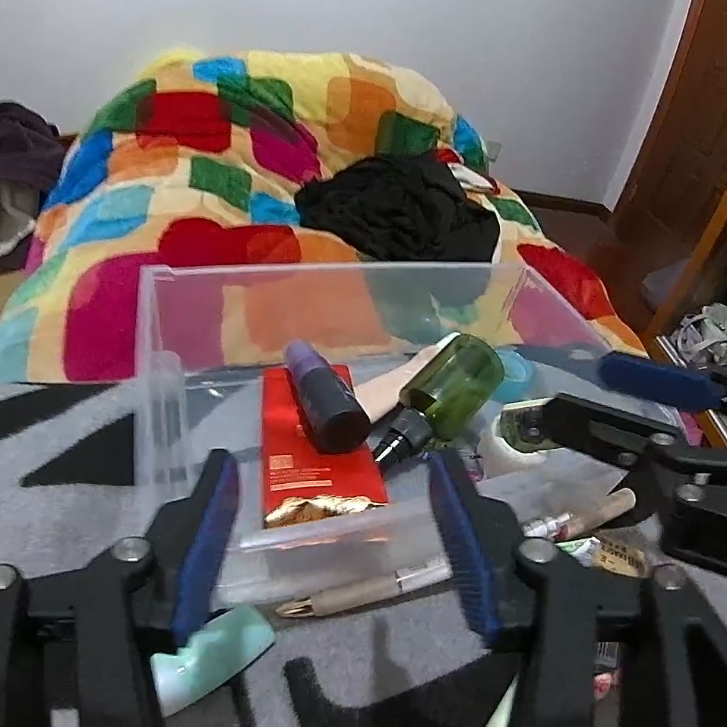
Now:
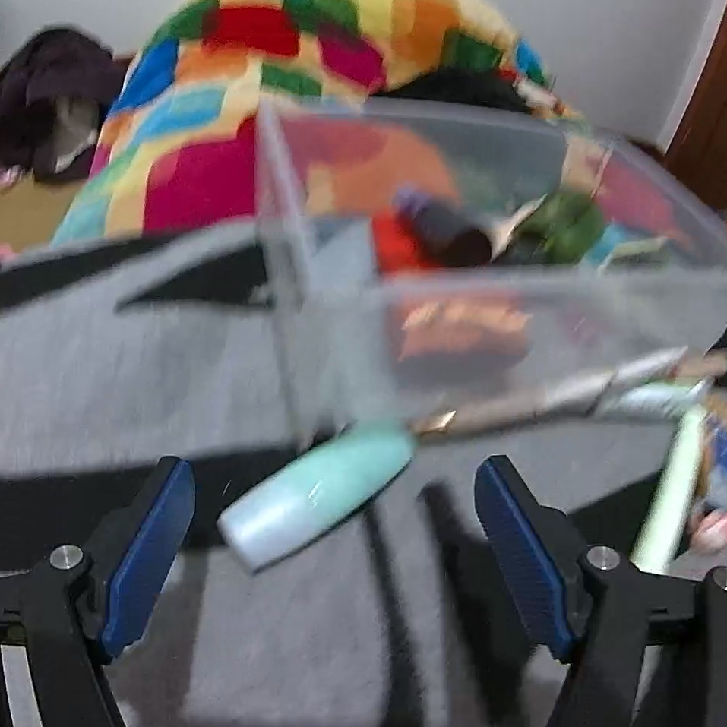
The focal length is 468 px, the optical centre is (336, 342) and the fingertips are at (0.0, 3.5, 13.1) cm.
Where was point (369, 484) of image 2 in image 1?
[231, 666]
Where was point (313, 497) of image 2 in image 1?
[179, 676]
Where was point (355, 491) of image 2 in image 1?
[219, 673]
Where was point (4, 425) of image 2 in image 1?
out of view
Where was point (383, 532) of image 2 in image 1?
[247, 703]
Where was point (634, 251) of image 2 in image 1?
[523, 409]
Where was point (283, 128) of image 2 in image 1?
[159, 294]
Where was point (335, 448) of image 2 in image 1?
[200, 635]
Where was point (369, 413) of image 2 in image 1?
[238, 599]
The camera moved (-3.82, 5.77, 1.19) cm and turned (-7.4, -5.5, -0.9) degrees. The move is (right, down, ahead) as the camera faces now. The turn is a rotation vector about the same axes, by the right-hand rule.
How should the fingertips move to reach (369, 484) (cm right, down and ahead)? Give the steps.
In image 1: (231, 666)
Lens distortion: too large to triangulate
Depth by eye ≈ 15.3 cm
Right of the camera ≈ 1.1 cm
Down from the camera ≈ 4.8 cm
From the fingertips = (right, down, depth) - fingertips = (1.1, 4.8, 15.3) - (0.0, 3.5, 13.1) = (1.1, 1.3, 2.2) cm
Would closing now pinch that exact spot? no
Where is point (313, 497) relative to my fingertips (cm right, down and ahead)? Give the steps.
In image 1: (179, 676)
Lens distortion: too large to triangulate
Depth by eye ≈ 14.3 cm
Right of the camera ≈ -0.7 cm
Down from the camera ≈ 4.9 cm
From the fingertips = (right, down, depth) - fingertips = (-0.7, 4.9, 14.3) - (0.0, 3.5, 13.1) = (-0.7, 1.4, 1.2) cm
Would closing now pinch that exact spot? maybe
